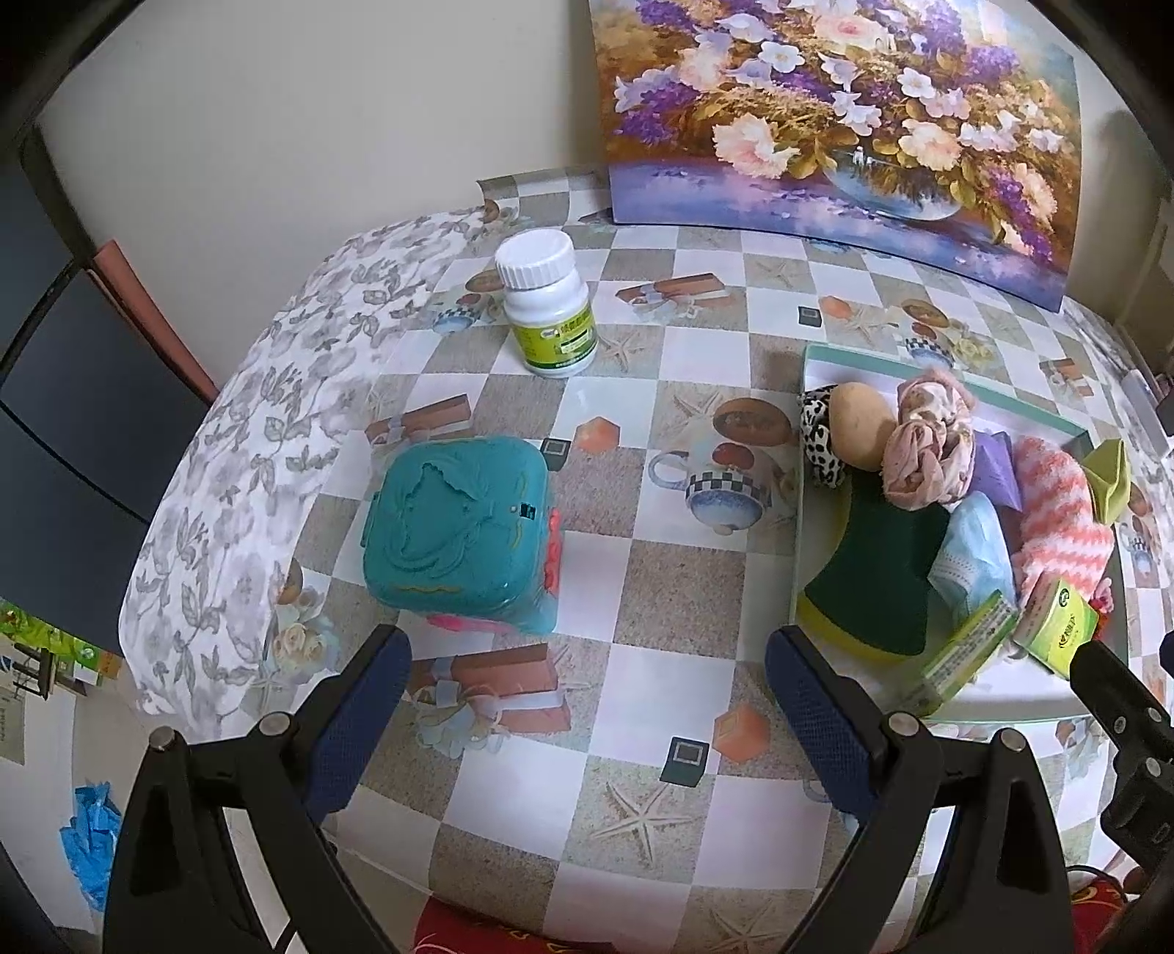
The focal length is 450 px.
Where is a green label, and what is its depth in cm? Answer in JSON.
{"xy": [556, 346], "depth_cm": 29.1}
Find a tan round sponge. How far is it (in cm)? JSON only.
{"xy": [862, 422], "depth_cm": 19.9}
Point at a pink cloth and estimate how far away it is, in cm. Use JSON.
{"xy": [927, 465], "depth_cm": 17.2}
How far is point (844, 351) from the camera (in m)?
0.26
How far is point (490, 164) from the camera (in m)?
0.47
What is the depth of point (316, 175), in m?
0.49
